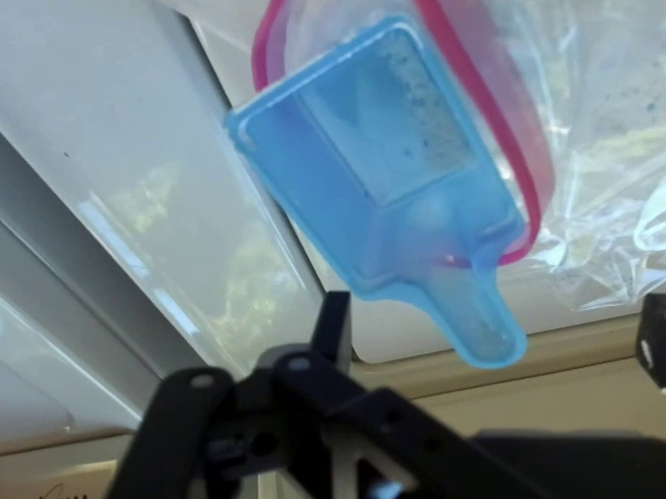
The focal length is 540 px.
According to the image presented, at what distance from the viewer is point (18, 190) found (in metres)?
0.307

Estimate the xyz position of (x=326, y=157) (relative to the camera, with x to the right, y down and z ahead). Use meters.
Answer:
(-0.002, -0.034, 0.203)

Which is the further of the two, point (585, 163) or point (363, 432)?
point (585, 163)

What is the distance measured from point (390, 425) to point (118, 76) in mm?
174

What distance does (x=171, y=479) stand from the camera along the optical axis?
0.280 ft

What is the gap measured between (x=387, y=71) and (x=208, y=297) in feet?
0.536

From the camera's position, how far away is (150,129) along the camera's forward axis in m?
0.223

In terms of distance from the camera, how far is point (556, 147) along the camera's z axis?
226 millimetres

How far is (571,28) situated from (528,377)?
0.243 m

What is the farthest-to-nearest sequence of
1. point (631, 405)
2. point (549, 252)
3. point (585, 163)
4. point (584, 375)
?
point (584, 375) > point (631, 405) > point (549, 252) > point (585, 163)

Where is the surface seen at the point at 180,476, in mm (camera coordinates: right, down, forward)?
(-23, 35, 86)

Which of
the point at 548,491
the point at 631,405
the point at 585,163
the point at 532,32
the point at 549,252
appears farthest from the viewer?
the point at 631,405

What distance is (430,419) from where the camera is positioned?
8.9cm

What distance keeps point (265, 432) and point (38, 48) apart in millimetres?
161

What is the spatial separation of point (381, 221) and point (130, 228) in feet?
0.392

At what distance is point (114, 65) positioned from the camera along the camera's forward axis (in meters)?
0.204

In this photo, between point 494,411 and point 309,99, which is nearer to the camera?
point 309,99

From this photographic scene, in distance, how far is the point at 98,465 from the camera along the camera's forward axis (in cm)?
39.1

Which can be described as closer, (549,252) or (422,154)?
(422,154)

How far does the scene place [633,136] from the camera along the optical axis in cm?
22.3

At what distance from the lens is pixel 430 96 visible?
0.638 ft

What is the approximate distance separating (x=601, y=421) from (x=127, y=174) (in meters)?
0.304

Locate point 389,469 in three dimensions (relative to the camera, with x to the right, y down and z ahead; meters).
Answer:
(0.009, 0.034, 0.082)
